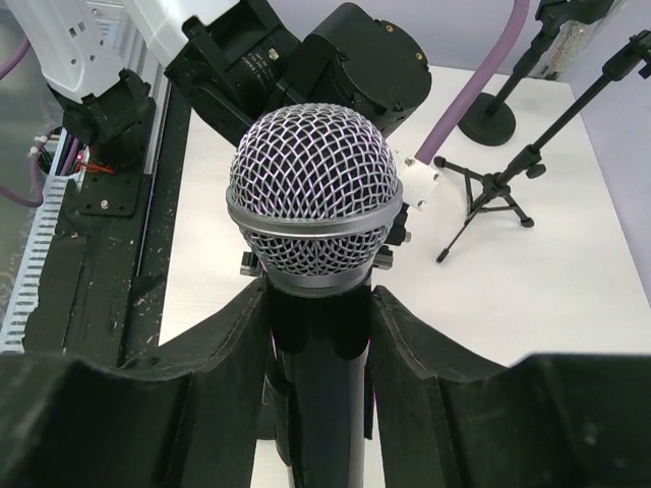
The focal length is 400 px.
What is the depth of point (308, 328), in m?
0.13
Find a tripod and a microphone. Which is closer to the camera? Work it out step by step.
Tripod: at (636, 51), depth ≈ 33.4 cm
Microphone: at (315, 190), depth ≈ 10.4 cm
Compare the depths: 10.4 < 33.4
Closer: microphone
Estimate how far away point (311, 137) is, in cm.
10.5
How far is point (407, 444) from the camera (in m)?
0.07
